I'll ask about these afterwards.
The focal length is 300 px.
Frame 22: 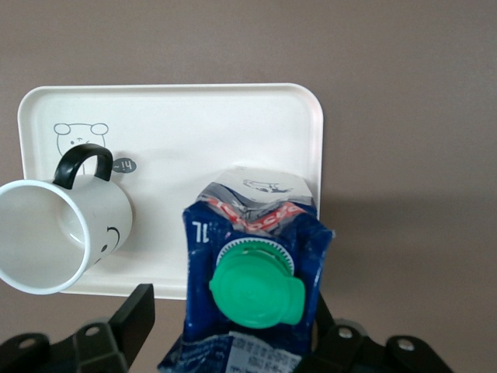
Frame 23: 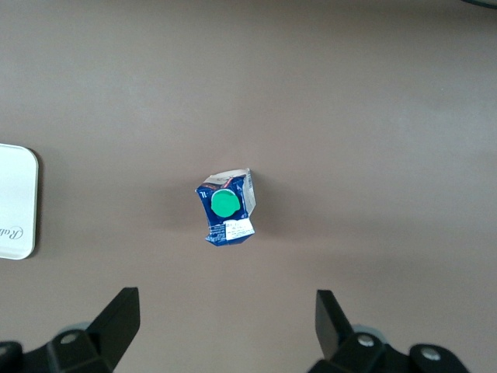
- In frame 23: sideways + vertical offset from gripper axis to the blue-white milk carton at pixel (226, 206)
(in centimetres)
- Needs 1.7 centimetres left and 1.3 centimetres up to point at the blue-white milk carton at pixel (226, 206).
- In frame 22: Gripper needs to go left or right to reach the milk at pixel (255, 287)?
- I'd say right.
